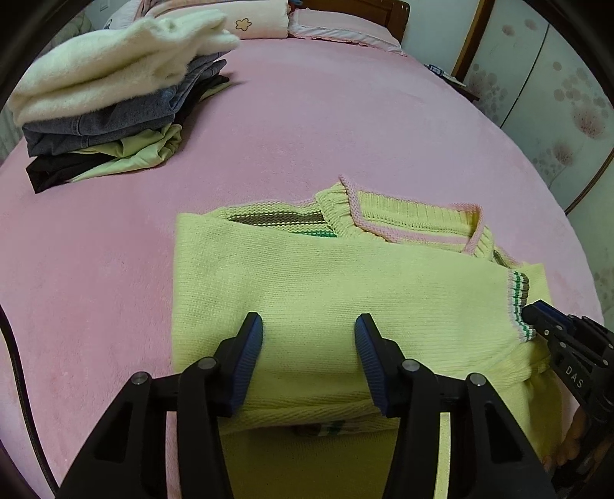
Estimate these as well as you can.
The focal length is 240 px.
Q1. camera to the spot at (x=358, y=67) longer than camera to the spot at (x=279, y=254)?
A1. Yes.

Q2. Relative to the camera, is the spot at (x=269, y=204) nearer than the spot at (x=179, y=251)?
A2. No.

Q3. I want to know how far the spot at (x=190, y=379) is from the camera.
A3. I'd say 6.5 cm.

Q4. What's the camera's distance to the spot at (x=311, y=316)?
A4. 12.1 cm, roughly.

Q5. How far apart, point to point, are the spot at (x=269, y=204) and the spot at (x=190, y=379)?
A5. Around 11.9 cm.

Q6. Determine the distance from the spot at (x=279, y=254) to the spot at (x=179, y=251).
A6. Just about 5.9 cm.

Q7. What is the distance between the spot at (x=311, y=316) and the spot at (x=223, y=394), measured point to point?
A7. Somewhere around 6.6 cm.

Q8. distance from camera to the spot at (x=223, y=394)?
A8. The spot at (x=223, y=394) sits about 6.5 cm away.

